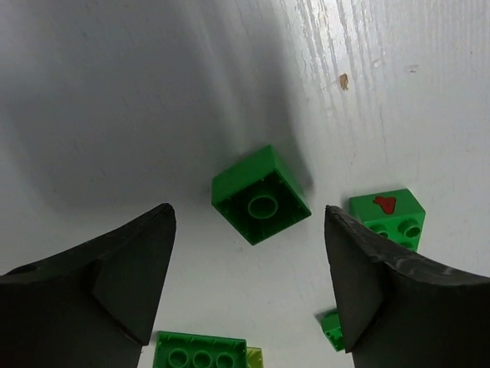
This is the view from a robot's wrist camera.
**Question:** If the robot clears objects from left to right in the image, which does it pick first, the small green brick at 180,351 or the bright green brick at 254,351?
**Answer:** the small green brick

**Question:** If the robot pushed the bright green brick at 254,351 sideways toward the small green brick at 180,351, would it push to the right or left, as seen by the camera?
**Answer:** left

